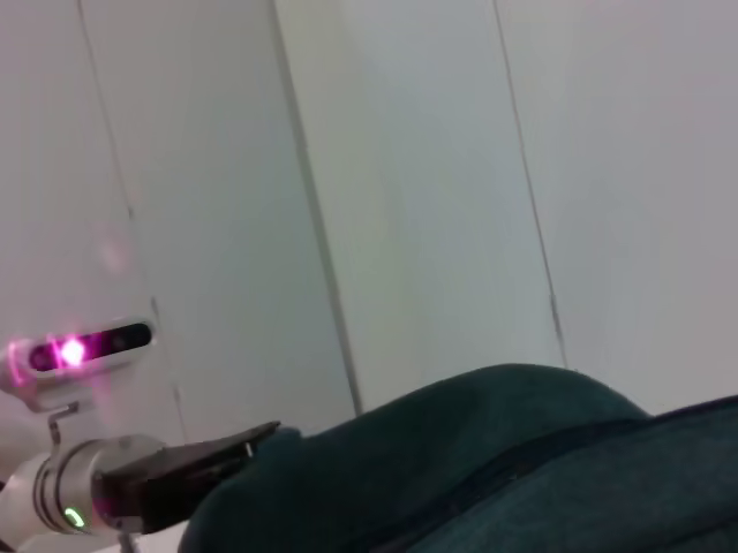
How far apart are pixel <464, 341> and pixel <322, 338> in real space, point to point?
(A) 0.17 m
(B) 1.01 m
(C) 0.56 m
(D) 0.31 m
(C)
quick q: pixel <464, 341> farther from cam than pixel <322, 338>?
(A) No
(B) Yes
(A)
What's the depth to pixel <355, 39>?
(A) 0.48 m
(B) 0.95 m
(B)
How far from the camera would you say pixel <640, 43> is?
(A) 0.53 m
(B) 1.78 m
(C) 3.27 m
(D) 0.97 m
(A)
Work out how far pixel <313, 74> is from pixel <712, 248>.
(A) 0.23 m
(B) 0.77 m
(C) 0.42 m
(B)
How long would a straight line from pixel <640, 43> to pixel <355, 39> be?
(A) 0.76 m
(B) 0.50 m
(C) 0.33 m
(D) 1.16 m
(B)
